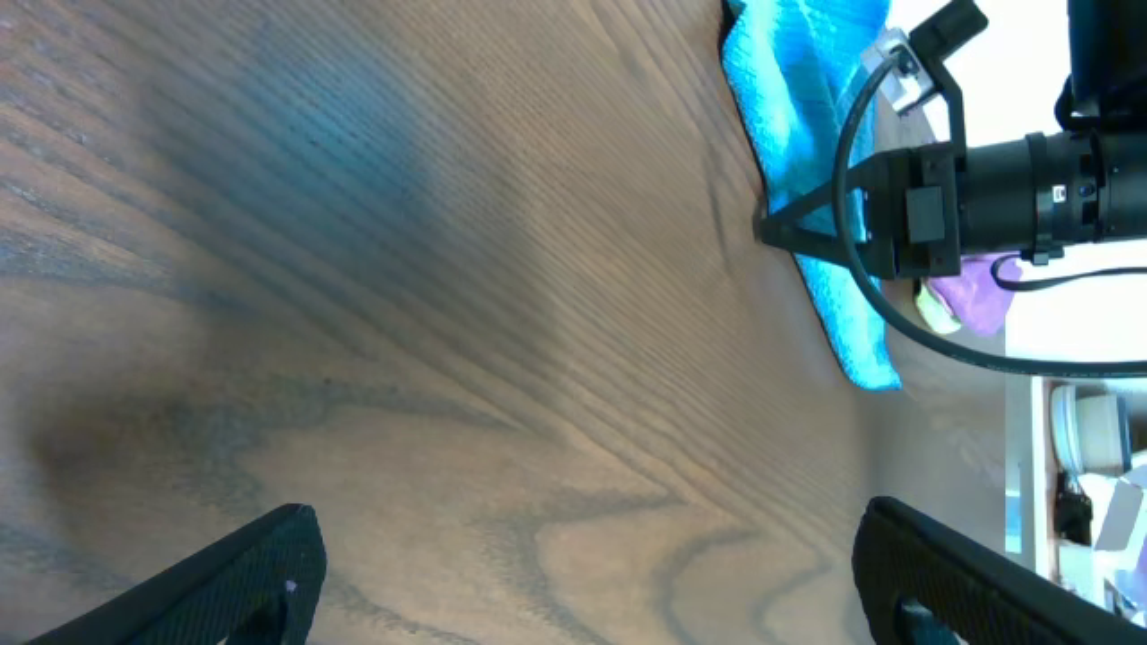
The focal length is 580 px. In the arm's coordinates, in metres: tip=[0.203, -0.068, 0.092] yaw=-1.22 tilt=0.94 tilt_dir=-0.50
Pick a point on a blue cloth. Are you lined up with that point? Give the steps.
Blue cloth: at (798, 42)
Where the gripper would land if it went straight down: (313, 463)
Error right in the picture ≈ 0.260 m
Error up in the picture ≈ 0.232 m
Picture right, in the arm's axes = (cos(yaw), sin(yaw)) = (cos(-1.22), sin(-1.22)) = (0.344, -0.939)
Picture up, in the arm's axes = (-sin(yaw), cos(yaw)) = (0.939, 0.344)
Move = error right · picture right + error up · picture up = 0.260 · (0.344, -0.939) + 0.232 · (0.939, 0.344) = (0.307, -0.164) m
Goal = tip + move = (0.203, -0.068) + (0.307, -0.164) = (0.510, -0.232) m
Length of the move = √(0.307² + (-0.164)²) = 0.348 m
Lined up (within 0.02 m)? 0.348 ≥ 0.02, so no
